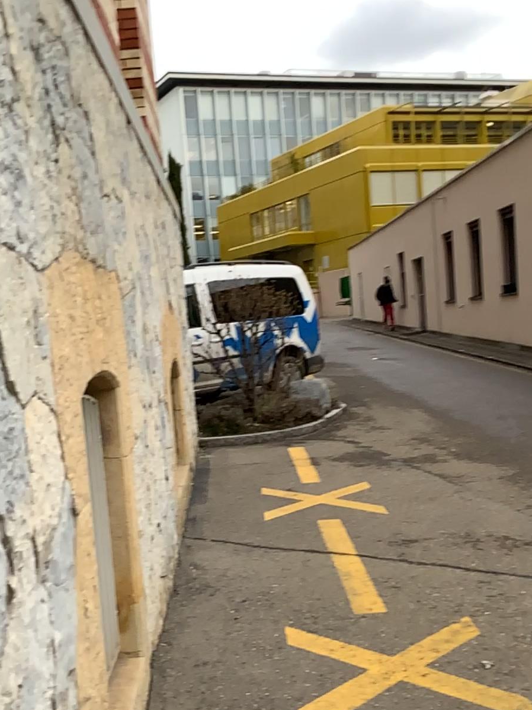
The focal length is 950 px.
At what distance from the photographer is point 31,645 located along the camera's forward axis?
1.81 metres

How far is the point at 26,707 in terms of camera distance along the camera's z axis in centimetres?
182

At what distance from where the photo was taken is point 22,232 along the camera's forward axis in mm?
1854

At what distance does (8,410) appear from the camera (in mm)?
1649

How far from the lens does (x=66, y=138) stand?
8.69ft

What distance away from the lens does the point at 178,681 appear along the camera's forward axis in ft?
11.4

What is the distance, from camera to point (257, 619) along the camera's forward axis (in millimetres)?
4140

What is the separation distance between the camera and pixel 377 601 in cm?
427

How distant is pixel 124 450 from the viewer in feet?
10.7
